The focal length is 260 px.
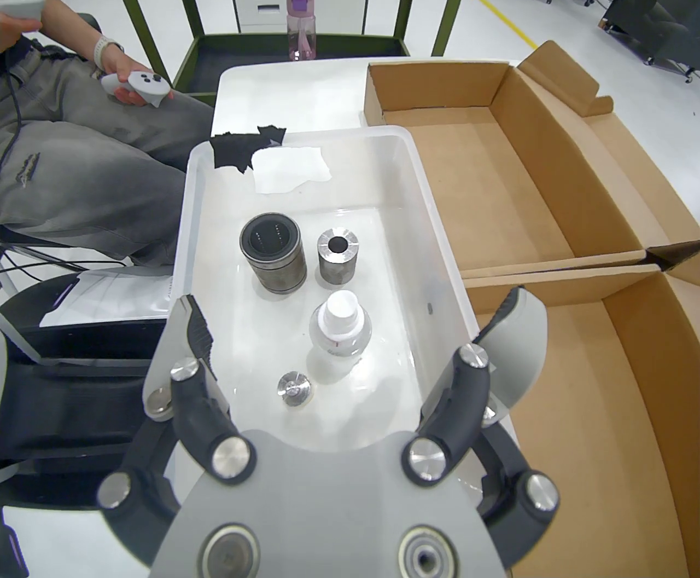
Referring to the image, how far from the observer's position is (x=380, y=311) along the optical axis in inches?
10.37

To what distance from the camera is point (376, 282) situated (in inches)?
10.87

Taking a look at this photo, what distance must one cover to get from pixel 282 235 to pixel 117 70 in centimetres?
55.1

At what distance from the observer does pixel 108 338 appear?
0.51m

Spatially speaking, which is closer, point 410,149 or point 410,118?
point 410,149

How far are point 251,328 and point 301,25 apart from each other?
765 mm

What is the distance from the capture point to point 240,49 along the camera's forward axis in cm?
78.3

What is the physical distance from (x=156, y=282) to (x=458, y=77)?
2.099 ft

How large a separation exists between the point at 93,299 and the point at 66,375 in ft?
0.49

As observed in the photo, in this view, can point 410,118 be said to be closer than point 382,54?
Yes

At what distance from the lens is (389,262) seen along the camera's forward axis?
0.28 metres

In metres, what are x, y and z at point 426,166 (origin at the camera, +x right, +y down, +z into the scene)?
(0.116, -0.151, 0.342)

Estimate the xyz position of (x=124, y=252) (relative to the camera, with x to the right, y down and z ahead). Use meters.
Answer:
(-0.397, -0.049, 0.473)

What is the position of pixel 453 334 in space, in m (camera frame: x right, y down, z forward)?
(0.078, 0.038, 0.176)

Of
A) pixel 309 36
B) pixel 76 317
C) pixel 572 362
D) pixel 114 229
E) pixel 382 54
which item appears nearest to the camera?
pixel 572 362

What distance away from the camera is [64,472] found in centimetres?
42.1

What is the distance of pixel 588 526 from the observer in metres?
0.18

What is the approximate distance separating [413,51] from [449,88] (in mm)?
1880

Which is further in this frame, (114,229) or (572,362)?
(114,229)

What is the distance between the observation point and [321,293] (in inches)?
10.67

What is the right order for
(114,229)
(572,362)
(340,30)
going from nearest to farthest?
(572,362) < (114,229) < (340,30)

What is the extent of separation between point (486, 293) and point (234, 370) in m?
0.23

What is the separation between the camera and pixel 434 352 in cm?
21.0
